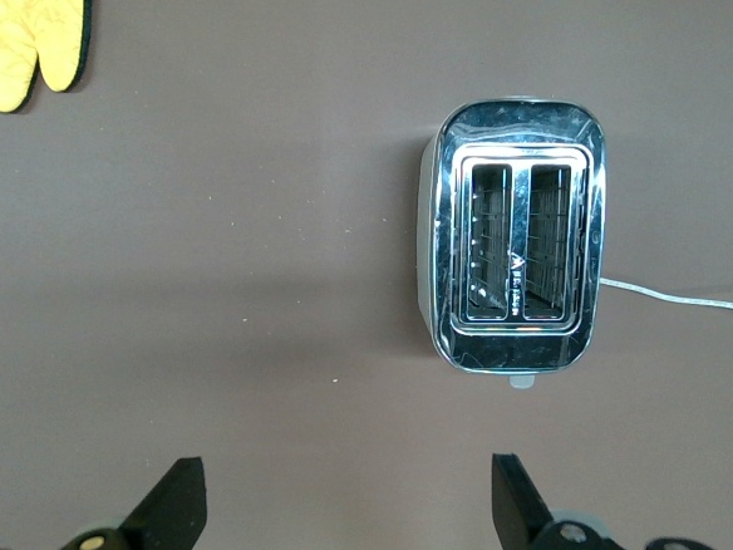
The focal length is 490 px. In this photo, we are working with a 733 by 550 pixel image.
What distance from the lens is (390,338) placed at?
626 mm

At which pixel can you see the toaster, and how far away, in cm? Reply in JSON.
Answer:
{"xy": [516, 273], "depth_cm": 43.7}

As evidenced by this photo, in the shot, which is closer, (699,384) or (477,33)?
(477,33)

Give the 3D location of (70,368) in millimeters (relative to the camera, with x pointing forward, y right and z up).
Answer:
(644, -389, -123)

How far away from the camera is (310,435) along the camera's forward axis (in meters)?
0.65

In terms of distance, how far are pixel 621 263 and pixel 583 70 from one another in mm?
240

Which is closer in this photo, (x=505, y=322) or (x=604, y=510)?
(x=505, y=322)

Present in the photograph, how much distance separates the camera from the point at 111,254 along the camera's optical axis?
624 mm

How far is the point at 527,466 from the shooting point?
64.0 cm

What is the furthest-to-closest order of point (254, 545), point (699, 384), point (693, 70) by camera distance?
point (254, 545) → point (699, 384) → point (693, 70)

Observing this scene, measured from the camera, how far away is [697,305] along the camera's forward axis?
606mm

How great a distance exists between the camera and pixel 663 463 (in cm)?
63.3

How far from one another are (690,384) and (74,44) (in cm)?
87.9

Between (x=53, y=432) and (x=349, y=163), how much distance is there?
534mm

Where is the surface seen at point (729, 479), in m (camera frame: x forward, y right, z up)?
(0.632, 0.494, -0.277)

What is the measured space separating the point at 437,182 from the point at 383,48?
251mm

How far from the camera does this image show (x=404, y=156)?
0.60 metres

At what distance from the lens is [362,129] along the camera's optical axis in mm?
596
